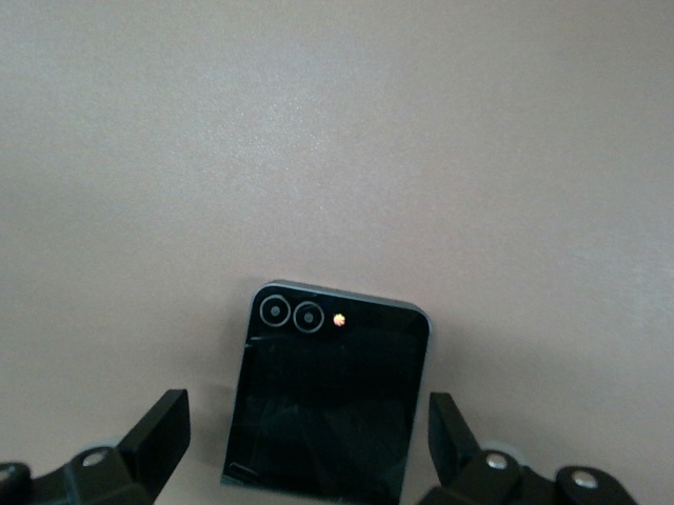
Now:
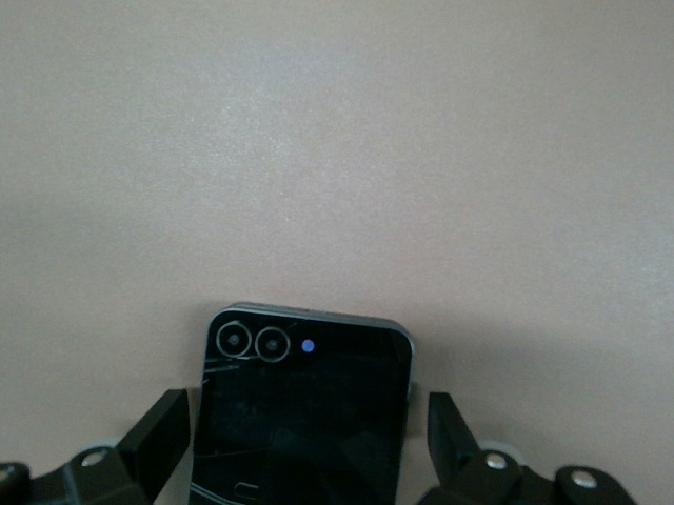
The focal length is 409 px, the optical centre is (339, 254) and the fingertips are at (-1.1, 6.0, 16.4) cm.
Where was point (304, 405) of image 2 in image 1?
[330, 373]
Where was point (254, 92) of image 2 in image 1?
[299, 92]
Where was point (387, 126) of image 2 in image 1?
[415, 130]
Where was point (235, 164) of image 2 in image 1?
[278, 156]
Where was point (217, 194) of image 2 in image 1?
[261, 182]
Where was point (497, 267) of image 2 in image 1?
[505, 261]
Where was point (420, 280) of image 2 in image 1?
[437, 269]
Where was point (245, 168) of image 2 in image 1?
[287, 161]
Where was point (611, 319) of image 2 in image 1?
[602, 312]
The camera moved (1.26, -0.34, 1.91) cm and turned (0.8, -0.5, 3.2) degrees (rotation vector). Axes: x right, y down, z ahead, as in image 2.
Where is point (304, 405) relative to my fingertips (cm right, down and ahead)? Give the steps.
In image 1: (330, 373)
Lens distortion: small
Without the rotation = (330, 373) rotated by (-0.8, 0.5, -3.2) degrees = (340, 379)
Disparity in x = 340 - 304 = 36 px
Pixels from centre = 340 - 339 = 1 px
Depth = (focal length · move right - pixels from centre · move ahead) / disparity = (409 · 1.26 - 1 · 1.91) / 36 = (515.34 - 1.91) / 36 = 513.43 / 36 = 14.3 cm
Right of the camera = (x - centre x) · depth / focal length = (304 - 339) · 14.3 / 409 = -1.2 cm
Down from the camera = (y - centre y) · depth / focal length = (405 - 254) · 14.3 / 409 = 5.3 cm
From the fingertips = (right, down, depth) - fingertips = (-1.2, 5.3, 14.3) - (-1.1, 6.0, 16.4) = (-0.1, -0.7, -2.1) cm
Between the fingers? yes
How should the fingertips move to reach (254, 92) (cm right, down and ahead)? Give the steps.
In image 1: (299, 92)
Lens distortion: small
Without the rotation = (299, 92) rotated by (-0.8, 0.5, -3.2) degrees = (294, 101)
Disparity in x = 294 - 254 = 40 px
Pixels from centre = 294 - 339 = -45 px
Depth = (focal length · move right - pixels from centre · move ahead) / disparity = (409 · 1.26 - (-45) · 1.91) / 40 = (515.34 - (-85.95)) / 40 = 601.29 / 40 = 15.0 cm
Right of the camera = (x - centre x) · depth / focal length = (254 - 339) · 15.0 / 409 = -3.1 cm
Down from the camera = (y - centre y) · depth / focal length = (92 - 254) · 15.0 / 409 = -5.9 cm
From the fingertips = (right, down, depth) - fingertips = (-3.1, -5.9, 15.0) - (-1.1, 6.0, 16.4) = (-2.0, -11.9, -1.4) cm
Between the fingers? no
